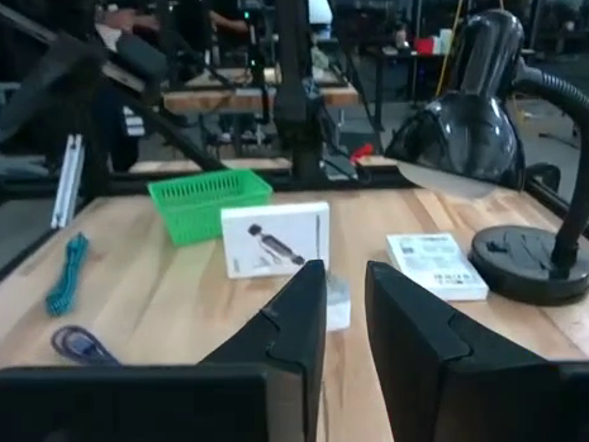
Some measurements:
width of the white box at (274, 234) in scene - 5 inches.
